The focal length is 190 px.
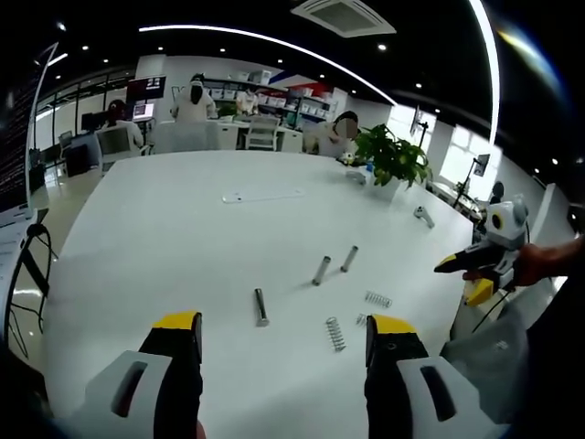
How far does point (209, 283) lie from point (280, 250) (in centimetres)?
15.7

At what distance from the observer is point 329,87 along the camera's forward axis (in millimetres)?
5102

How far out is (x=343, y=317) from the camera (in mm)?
271

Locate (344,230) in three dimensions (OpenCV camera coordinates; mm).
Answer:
(151, 10, 499)

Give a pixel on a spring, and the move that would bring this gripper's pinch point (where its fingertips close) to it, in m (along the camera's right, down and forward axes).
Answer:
(335, 334), offset (0.067, 0.097, 0.129)

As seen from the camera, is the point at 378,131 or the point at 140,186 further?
the point at 378,131

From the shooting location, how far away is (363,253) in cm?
42.7

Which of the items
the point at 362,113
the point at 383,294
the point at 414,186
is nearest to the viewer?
the point at 383,294

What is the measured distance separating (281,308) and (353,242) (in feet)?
0.89

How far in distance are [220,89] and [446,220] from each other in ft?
18.19

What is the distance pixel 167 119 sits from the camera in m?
3.87

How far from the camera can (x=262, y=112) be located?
4729mm

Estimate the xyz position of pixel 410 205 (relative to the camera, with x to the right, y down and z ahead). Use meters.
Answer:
(0.670, -0.119, 0.890)

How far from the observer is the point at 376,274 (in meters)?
0.37

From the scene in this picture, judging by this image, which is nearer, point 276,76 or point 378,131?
point 378,131

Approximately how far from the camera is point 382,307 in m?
0.30

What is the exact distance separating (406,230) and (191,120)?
2413mm

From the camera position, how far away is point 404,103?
13.795 ft
